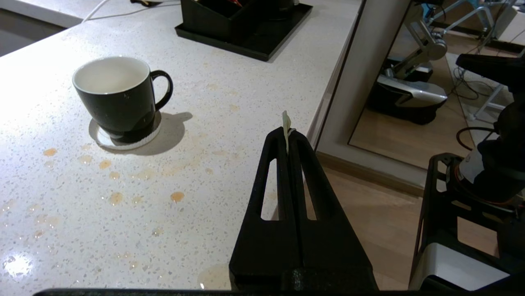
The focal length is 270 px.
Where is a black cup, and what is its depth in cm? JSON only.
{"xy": [113, 79], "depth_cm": 35.8}
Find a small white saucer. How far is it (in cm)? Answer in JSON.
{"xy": [99, 135], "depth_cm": 39.4}
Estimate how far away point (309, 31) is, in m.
0.707
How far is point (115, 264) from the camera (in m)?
0.279
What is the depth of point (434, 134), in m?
1.750
